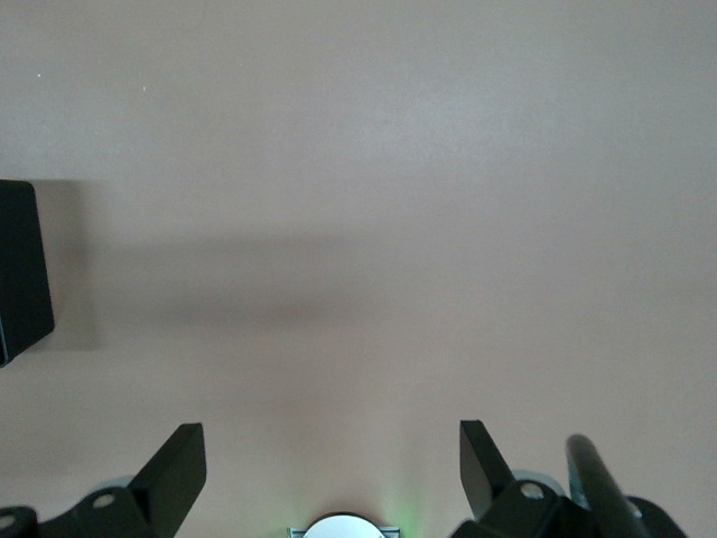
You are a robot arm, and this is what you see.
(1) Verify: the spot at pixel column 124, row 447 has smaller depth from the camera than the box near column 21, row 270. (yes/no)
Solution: no
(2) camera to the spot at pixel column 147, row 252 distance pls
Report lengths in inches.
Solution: around 24 inches
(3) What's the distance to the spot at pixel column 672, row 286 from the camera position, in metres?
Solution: around 0.62 metres
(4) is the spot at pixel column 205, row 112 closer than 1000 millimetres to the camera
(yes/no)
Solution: yes
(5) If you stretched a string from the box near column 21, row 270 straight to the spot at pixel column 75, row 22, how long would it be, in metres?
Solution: around 0.33 metres
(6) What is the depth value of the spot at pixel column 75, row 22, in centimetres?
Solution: around 55 centimetres
